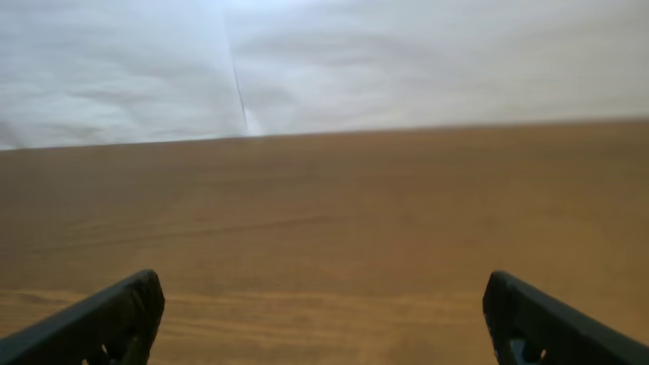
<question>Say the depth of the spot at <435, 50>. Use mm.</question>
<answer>approximately 548 mm</answer>
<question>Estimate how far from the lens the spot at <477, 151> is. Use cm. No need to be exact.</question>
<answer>approximately 53 cm</answer>
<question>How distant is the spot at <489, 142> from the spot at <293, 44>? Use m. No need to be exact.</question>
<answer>approximately 0.37 m</answer>
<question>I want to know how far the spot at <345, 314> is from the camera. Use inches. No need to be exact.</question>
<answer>approximately 12 in</answer>
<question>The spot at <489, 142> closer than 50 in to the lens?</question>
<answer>yes</answer>
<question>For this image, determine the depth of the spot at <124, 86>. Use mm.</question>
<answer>approximately 632 mm</answer>
